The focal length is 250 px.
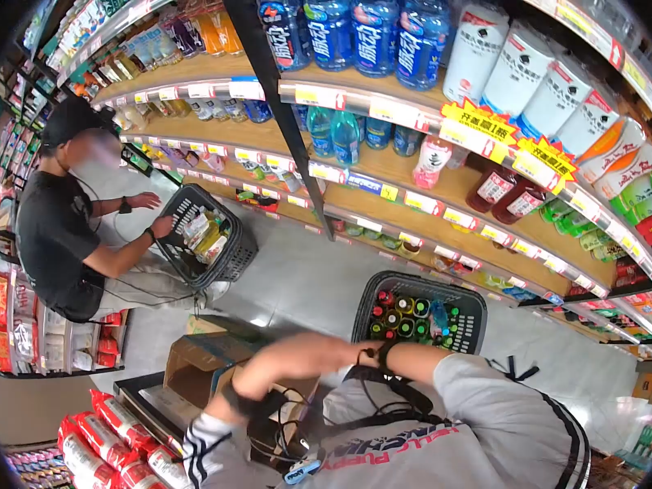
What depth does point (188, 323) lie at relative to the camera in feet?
3.916

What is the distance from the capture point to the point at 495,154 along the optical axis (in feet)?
1.067

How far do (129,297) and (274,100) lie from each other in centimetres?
110.0

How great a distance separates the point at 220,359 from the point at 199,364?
0.079 metres

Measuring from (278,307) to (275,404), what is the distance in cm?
76.1

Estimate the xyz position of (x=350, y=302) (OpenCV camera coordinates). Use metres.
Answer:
(0.136, 0.319, 1.352)

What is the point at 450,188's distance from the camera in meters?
0.598

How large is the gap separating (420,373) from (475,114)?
43.8cm

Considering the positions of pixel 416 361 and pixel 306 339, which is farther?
pixel 416 361

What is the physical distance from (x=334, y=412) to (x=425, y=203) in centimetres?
55.8

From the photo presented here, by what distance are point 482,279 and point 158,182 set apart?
8.047 feet

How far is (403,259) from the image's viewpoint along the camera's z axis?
125.3 centimetres

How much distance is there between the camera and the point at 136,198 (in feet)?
3.054

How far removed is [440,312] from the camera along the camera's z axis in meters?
1.017

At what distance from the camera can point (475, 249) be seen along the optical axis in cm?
84.6

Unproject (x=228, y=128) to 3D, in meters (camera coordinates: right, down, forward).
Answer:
(-0.339, -0.406, 0.757)

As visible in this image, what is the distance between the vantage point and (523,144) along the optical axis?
0.283 m

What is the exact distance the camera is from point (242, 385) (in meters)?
0.288

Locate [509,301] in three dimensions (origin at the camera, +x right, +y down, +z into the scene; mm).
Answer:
(1081, 322, 1162)
